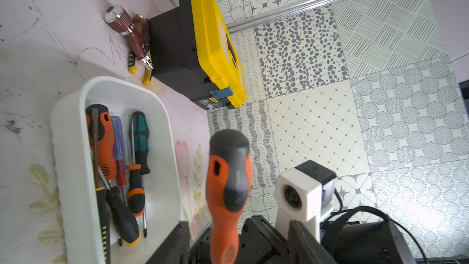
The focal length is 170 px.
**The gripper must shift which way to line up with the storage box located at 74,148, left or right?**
left

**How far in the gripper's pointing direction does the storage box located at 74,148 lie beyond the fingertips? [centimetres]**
9.9

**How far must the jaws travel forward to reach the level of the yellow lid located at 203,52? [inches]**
13.4

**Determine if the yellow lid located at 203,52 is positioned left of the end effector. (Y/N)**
Y

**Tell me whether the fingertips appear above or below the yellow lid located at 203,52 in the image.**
below

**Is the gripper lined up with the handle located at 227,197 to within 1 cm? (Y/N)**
N

